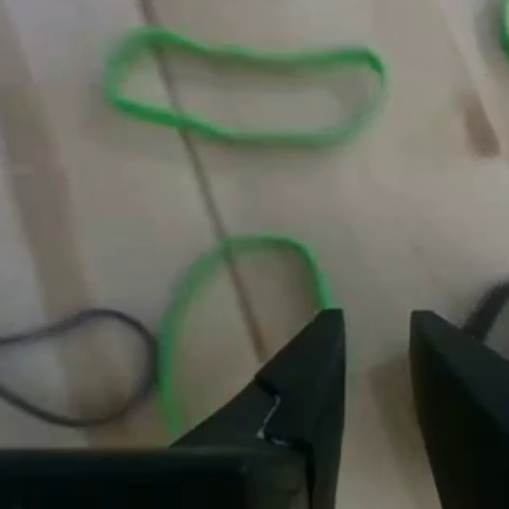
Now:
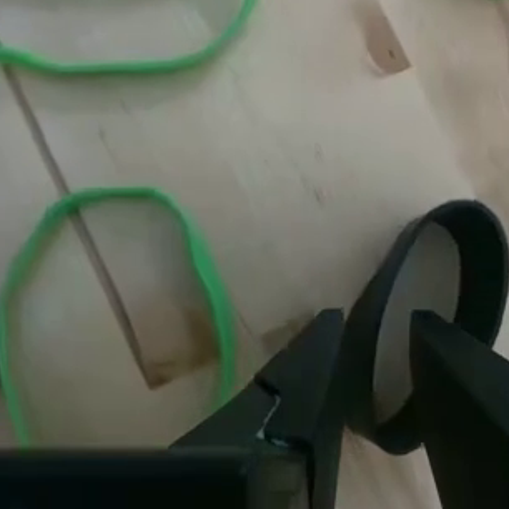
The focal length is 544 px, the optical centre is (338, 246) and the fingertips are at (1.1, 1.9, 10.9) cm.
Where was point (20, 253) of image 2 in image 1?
[183, 283]
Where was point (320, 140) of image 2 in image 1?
[426, 209]
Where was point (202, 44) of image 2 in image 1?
[337, 123]
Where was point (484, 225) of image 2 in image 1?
out of view
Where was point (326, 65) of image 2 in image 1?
[434, 148]
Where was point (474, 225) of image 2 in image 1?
out of view
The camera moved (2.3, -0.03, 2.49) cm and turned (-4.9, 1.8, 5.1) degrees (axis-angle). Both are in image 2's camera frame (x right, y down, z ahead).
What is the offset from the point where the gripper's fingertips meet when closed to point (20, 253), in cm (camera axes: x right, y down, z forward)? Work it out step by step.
In image 1: (183, 283)
Lens distortion: small
Corrected for the turn = (183, 283) rotated by (4.9, -1.8, -5.1) degrees = (167, 251)
Disparity in x = 167 - 20 = 147 px
Pixels from centre = 167 - 338 = -171 px
Depth = (focal length × move right - pixels from centre × move ahead) / disparity = (544 × 2.3 - (-171) × 2.49) / 147 = (1251.2 - (-425.79)) / 147 = 1676.99 / 147 = 11.4 cm
Right of the camera = (x - centre x) × depth / focal length = (20 - 338) × 11.4 / 544 = -6.7 cm
Down from the camera = (y - centre y) × depth / focal length = (253 - 246) × 11.4 / 544 = 0.1 cm
From the fingertips = (right, down, depth) - fingertips = (-6.7, 0.1, 11.4) - (1.1, 1.9, 10.9) = (-7.8, -1.8, 0.5) cm
Between the fingers? no
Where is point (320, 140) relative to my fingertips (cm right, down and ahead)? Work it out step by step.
In image 1: (426, 209)
Lens distortion: small
Corrected for the turn = (426, 209) rotated by (4.9, -1.8, -5.1) degrees = (404, 155)
Disparity in x = 404 - 320 = 84 px
Pixels from centre = 404 - 338 = 66 px
Depth = (focal length × move right - pixels from centre × move ahead) / disparity = (544 × 2.3 - 66 × 2.49) / 84 = (1251.2 - 164.34) / 84 = 1086.86 / 84 = 12.9 cm
Right of the camera = (x - centre x) × depth / focal length = (320 - 338) × 12.9 / 544 = -0.4 cm
Down from the camera = (y - centre y) × depth / focal length = (140 - 246) × 12.9 / 544 = -2.5 cm
From the fingertips = (right, down, depth) - fingertips = (-0.4, -2.5, 12.9) - (1.1, 1.9, 10.9) = (-1.5, -4.4, 2.0) cm
Between the fingers? no
